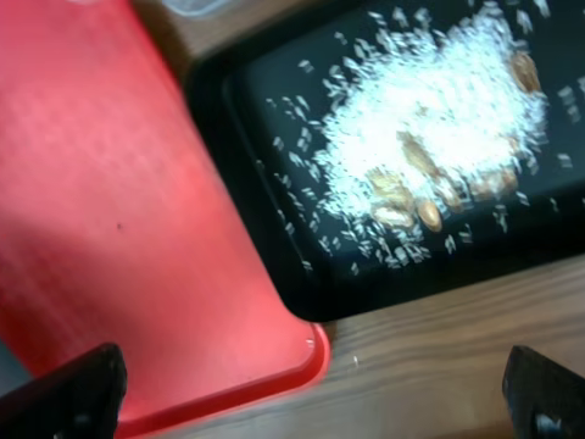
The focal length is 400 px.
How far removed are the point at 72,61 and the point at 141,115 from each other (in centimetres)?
6.1

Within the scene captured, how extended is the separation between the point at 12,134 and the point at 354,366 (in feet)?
1.09

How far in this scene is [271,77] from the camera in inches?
10.15

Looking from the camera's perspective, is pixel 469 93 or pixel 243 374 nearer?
pixel 469 93

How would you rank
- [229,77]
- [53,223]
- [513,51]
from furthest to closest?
[53,223] → [229,77] → [513,51]

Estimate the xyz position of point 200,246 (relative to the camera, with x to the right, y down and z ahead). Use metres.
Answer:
(-0.072, 0.022, 0.319)

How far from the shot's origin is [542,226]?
248 millimetres

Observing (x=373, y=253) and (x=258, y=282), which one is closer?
(x=373, y=253)

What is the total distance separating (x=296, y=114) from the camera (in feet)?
0.86

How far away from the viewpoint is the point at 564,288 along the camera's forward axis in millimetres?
262

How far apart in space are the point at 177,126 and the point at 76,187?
0.353ft

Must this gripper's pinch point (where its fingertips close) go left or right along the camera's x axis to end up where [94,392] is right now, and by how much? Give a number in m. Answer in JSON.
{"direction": "left", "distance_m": 0.046}

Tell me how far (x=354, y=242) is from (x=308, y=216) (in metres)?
0.04

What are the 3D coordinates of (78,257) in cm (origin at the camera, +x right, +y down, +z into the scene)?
(-18.5, 3.3, 35.2)

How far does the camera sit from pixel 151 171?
30.4 cm

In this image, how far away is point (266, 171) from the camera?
282mm

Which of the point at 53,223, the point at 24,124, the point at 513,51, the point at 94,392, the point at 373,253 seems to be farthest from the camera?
the point at 53,223

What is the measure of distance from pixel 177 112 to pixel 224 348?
20.1cm

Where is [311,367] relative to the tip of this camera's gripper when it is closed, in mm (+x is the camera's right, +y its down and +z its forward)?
(11, 89, 235)

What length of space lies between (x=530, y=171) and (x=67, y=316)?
406 mm

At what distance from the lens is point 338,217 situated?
0.28 metres

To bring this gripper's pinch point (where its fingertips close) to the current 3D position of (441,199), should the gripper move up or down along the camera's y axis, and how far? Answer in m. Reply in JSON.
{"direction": "up", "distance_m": 0.048}

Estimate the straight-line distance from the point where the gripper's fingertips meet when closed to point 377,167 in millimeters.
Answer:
184

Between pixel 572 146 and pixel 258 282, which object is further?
pixel 258 282

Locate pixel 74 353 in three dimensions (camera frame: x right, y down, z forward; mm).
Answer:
(-213, 131, 398)

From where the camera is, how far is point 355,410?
1.127 ft

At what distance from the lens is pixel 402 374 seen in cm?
31.9
